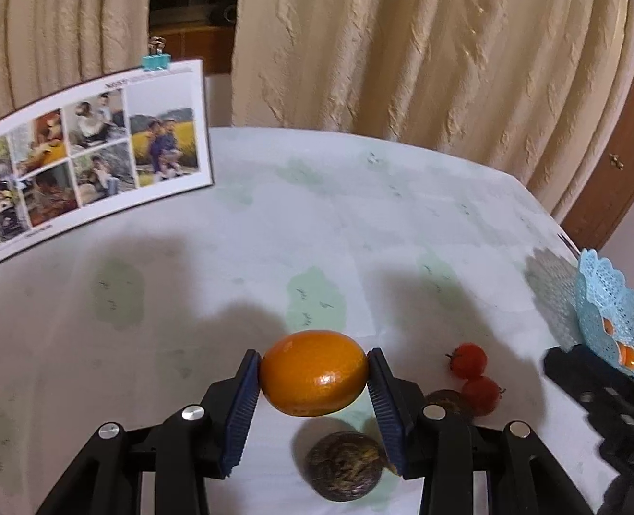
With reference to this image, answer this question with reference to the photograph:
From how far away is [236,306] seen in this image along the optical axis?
202 mm

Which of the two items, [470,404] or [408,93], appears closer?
[470,404]

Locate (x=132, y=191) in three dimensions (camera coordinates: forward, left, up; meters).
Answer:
(0.252, 0.185, 0.070)

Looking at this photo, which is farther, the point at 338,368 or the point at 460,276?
the point at 460,276

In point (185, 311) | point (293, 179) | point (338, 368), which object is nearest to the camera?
point (338, 368)

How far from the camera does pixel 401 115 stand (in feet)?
1.810

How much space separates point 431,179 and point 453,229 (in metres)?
0.114

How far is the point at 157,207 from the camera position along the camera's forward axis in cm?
26.5

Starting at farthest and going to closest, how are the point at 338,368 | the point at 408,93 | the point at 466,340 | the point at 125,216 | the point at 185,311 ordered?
the point at 408,93 > the point at 125,216 > the point at 466,340 > the point at 185,311 > the point at 338,368

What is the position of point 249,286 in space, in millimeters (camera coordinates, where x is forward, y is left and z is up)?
(216, 50, -21)

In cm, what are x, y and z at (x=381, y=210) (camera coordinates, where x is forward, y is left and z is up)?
(31.5, -7.0, 5.1)

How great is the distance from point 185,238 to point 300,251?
4.02 inches

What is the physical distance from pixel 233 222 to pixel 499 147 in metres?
0.783

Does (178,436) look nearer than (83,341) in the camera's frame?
Yes

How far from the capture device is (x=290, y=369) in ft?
0.328

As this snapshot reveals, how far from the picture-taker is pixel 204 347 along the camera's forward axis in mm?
176

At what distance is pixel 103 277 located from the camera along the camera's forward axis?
19.6 centimetres

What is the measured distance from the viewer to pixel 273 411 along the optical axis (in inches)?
6.09

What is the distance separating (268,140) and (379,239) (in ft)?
0.656

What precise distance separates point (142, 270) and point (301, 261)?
0.433 ft

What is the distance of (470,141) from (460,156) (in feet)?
0.197

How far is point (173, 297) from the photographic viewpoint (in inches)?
7.76

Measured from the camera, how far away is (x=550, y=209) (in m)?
0.819
